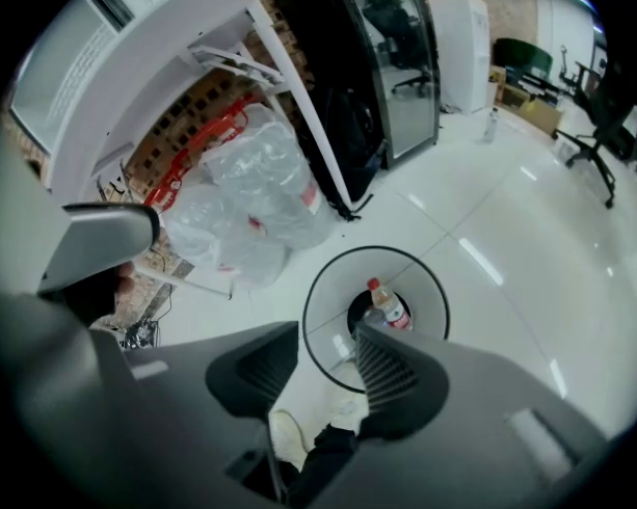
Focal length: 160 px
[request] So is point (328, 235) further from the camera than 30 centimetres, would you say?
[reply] yes
